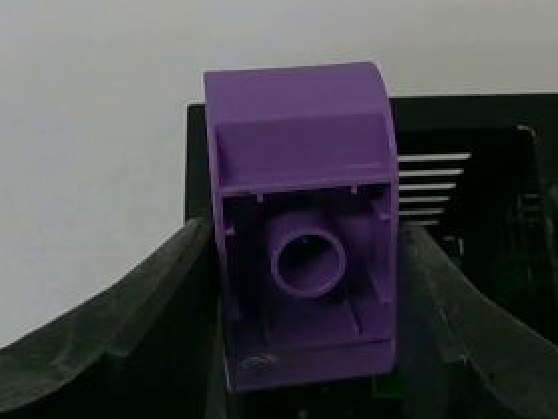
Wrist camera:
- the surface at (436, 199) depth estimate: 25.4cm.
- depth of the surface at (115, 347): 9.0cm.
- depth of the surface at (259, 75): 14.3cm.
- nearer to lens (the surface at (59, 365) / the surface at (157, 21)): The surface at (59, 365).
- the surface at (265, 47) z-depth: 35.8cm.
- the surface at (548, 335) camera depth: 19.4cm.
